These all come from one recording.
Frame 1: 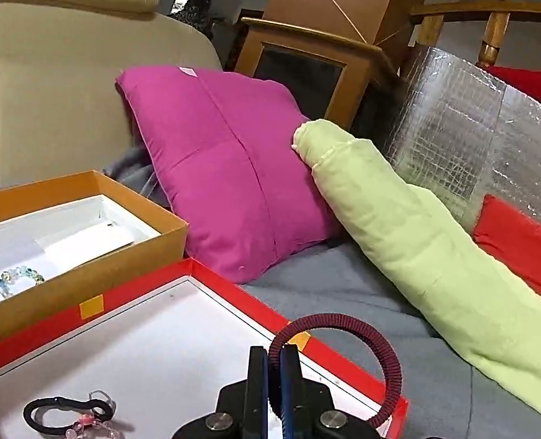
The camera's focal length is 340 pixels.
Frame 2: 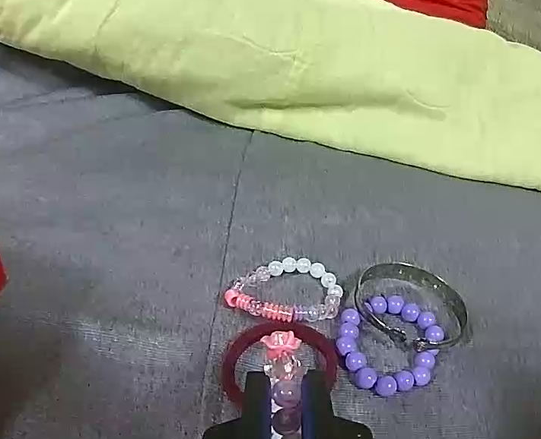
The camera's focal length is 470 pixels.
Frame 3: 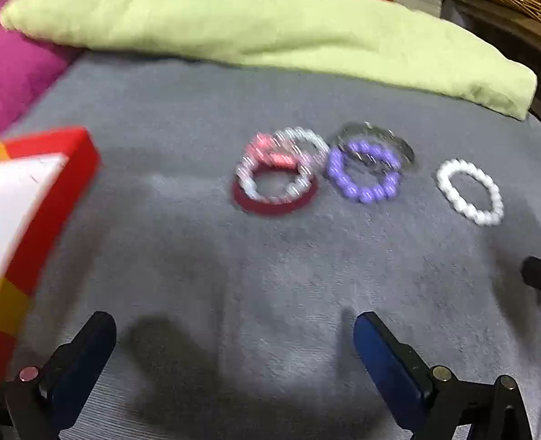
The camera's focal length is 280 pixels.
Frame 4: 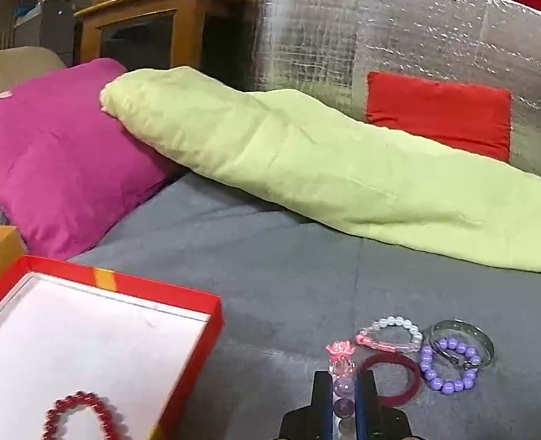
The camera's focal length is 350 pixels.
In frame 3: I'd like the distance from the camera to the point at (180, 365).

It's about 10.0 centimeters away.

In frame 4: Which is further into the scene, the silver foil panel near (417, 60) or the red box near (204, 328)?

Probably the silver foil panel.

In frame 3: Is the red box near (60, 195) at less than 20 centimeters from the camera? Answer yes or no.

Yes

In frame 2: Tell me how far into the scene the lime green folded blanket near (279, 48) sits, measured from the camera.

It's roughly 33.8 centimeters from the lens.

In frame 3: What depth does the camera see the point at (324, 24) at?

About 28.2 centimeters.

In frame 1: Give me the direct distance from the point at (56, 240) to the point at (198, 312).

My estimate is 19.5 centimeters.

